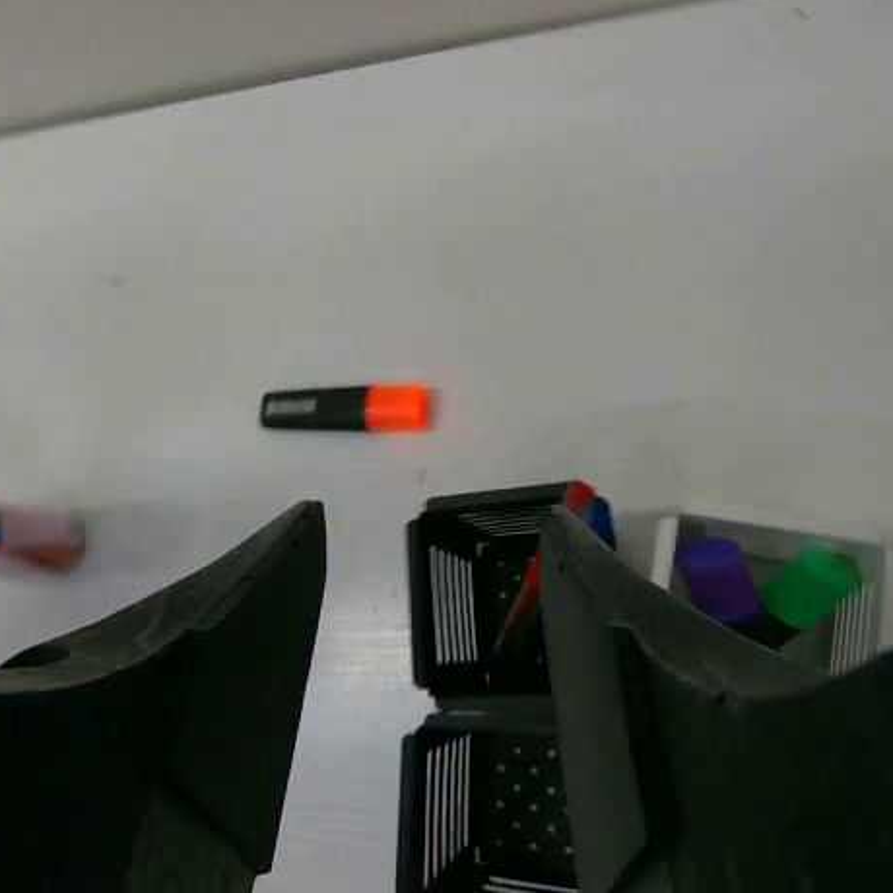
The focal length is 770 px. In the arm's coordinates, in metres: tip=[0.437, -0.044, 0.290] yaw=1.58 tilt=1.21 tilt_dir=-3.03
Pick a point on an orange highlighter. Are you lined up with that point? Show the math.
Orange highlighter: pixel (379, 408)
Spot straight below the gripper: (583, 618)
Gap right in the picture ~ -0.109 m
Gap up in the picture ~ 0.118 m
Picture right, in the arm's axes = (cos(yaw), sin(yaw)) = (cos(1.58), sin(1.58)) = (-0.009, 1.000)
Picture up, in the arm's axes = (-sin(yaw), cos(yaw)) = (-1.000, -0.009)
Move = gap right * picture right + gap up * picture up = -0.109 * (-0.009, 1.000) + 0.118 * (-1.000, -0.009) = (-0.117, -0.110) m
Goal = tip + move = (0.437, -0.044) + (-0.117, -0.110) = (0.320, -0.154) m
Distance to move = sqrt((-0.117)**2 + (-0.110)**2) = 0.161 m
Lined up (within 0.02 m)? 0.161 >= 0.02, so no
